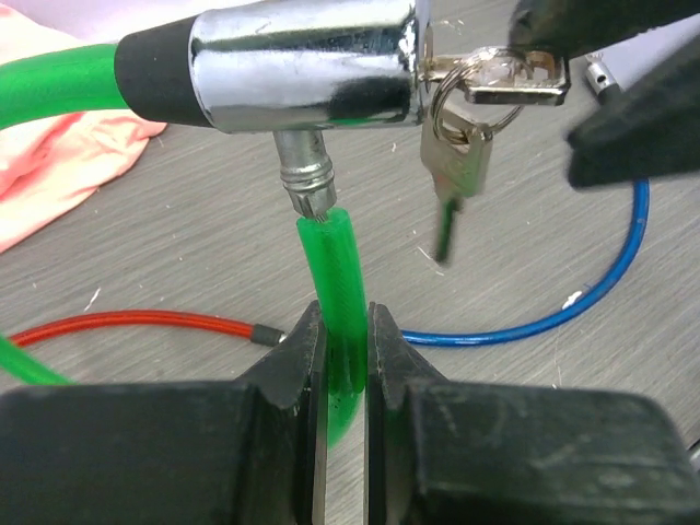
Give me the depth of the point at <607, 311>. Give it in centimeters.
Approx. 41.5 centimeters
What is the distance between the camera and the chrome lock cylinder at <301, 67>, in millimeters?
Approx. 68 millimeters
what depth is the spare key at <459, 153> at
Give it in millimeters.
Approx. 78 millimeters
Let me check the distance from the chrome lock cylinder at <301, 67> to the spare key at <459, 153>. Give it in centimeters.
Approx. 3.2 centimeters
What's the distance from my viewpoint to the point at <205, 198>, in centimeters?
Approx. 44.1 centimeters
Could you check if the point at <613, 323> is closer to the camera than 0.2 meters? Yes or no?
No
